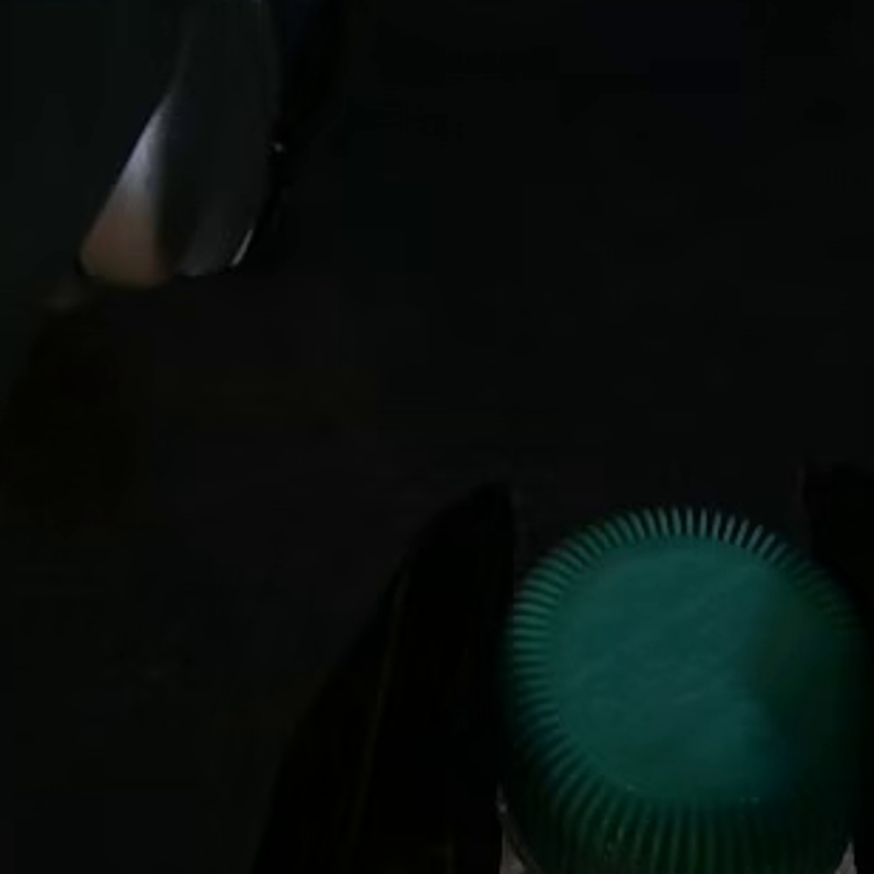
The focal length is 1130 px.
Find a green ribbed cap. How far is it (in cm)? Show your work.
Location: (682, 668)
Edges: (507, 727), (867, 734)
Apparent span = sqrt((867 - 507)^2 + (734 - 727)^2) = 360 px
Physical span ≈ 2.5 cm
Distance = focal length * physical span / apparent span = 1130 * 2.5 / 360 = 7.8 cm
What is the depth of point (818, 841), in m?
0.077
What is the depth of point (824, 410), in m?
0.606
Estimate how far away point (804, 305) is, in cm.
58.9
